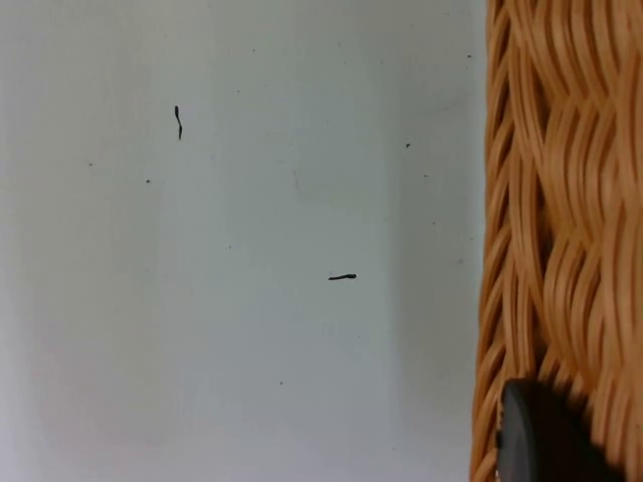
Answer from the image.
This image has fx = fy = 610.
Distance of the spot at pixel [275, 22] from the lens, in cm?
27.0
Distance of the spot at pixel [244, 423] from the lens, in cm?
28.2
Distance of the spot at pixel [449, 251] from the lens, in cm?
32.0
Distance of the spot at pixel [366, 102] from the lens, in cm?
29.2
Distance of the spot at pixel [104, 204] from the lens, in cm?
24.7
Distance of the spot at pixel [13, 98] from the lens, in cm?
23.1
